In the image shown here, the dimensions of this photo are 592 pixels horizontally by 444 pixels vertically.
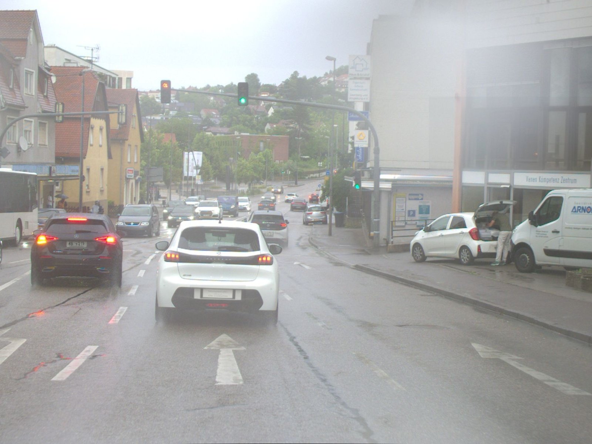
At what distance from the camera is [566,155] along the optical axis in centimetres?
3644

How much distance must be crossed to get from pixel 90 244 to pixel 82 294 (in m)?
2.08

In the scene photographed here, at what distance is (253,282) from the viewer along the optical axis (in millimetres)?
16459

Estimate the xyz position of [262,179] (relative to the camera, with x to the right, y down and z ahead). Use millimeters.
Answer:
(-432, -552, 16512)

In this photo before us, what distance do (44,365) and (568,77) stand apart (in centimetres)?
2766

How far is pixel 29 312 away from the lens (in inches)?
726

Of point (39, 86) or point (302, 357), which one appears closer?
point (302, 357)

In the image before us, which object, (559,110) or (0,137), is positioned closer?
(559,110)

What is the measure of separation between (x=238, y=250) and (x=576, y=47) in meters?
22.6

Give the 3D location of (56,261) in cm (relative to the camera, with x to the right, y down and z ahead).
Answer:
(-455, 75, 2405)

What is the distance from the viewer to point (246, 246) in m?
16.6

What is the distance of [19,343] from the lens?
14.3m

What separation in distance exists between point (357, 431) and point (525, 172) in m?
29.8

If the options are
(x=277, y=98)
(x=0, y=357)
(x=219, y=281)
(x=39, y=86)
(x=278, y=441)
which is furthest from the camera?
(x=39, y=86)

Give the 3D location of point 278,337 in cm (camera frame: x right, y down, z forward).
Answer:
(-23, 148, 1626)

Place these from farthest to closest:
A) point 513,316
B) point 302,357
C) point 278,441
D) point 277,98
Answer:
point 277,98 → point 513,316 → point 302,357 → point 278,441

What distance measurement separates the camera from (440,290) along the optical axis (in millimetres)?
27551

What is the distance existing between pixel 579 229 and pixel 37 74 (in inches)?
1802

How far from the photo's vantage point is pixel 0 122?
6675 cm

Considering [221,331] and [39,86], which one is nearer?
[221,331]

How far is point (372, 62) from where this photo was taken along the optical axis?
6076cm

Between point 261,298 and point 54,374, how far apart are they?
5026mm

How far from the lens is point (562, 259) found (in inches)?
1272
